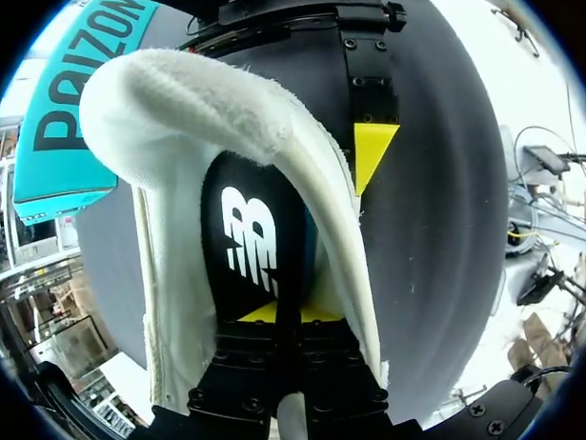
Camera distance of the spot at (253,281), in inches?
Approximately 3.7in.
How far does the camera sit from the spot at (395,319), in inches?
Approximately 4.8in.
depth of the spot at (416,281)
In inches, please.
Approximately 4.5in.
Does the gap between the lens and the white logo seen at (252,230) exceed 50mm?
Yes.
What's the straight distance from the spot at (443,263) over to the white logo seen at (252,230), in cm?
Approximately 12.6cm.
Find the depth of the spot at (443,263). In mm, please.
Approximately 108mm.
